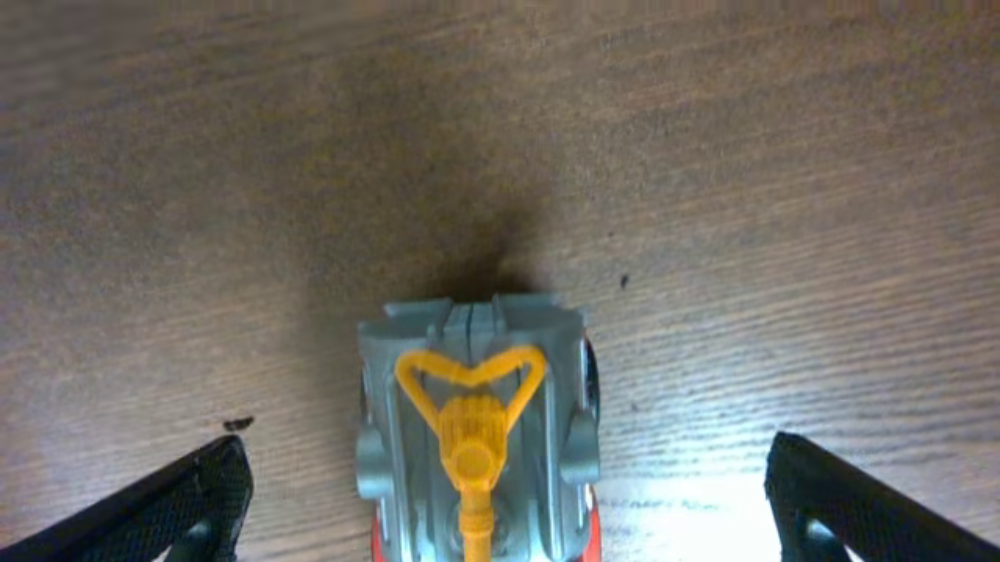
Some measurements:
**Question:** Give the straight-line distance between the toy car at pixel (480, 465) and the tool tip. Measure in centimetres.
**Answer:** 1.3

